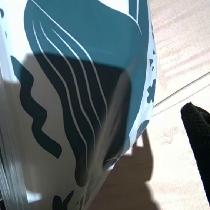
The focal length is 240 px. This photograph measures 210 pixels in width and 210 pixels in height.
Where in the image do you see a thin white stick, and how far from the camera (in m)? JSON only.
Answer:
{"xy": [200, 81], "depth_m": 0.236}

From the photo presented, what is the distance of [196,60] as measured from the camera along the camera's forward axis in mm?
240

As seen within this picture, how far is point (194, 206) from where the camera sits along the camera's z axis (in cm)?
23.5

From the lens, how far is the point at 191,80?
0.239 meters

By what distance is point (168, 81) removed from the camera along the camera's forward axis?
0.774 ft

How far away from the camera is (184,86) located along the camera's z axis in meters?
0.238

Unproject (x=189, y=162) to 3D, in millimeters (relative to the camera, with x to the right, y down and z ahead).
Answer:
(78, 54, 236)

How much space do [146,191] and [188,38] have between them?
149 millimetres

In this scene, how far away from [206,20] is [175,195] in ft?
0.549

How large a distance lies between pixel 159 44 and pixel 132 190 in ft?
0.457

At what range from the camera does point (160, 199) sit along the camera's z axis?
23.1cm

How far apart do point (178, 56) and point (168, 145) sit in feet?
0.274

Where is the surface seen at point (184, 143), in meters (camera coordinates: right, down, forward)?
(0.074, 0.036, 0.236)

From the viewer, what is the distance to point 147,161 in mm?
231

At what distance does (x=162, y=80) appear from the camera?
0.772ft
